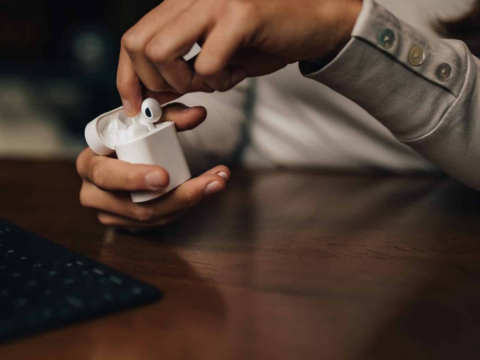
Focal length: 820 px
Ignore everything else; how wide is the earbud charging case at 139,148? About 4.7cm
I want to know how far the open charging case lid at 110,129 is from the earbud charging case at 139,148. About 4.7cm
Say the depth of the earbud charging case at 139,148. About 46.2cm
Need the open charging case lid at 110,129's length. About 5.4cm
